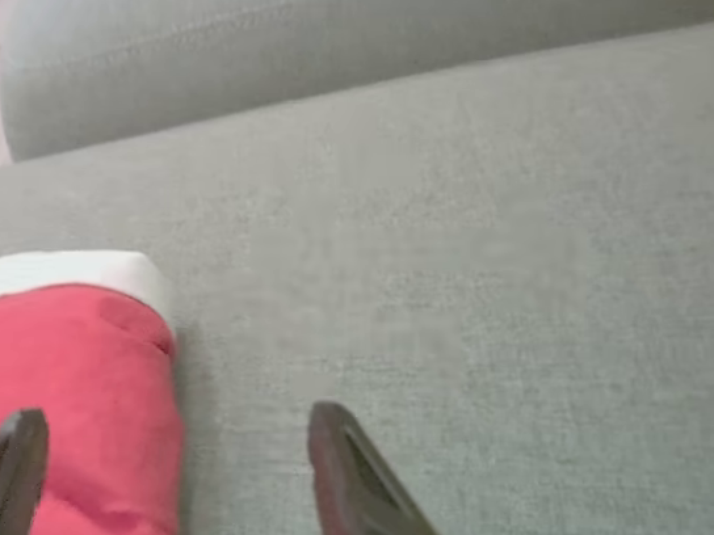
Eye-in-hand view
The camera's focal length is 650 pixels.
I need to know which is nearer the camera, the spot at (21, 443) or the spot at (278, 277).
the spot at (21, 443)

Tell me the distance from the camera to the spot at (370, 81). Report lengths in inches. Spell it out.
nineteen inches

Range to the spot at (479, 463)? Report lengths in inches. Spell it out.
seven inches

Find the depth of the spot at (587, 3). Report lengths in inches. Spell it out.
eighteen inches

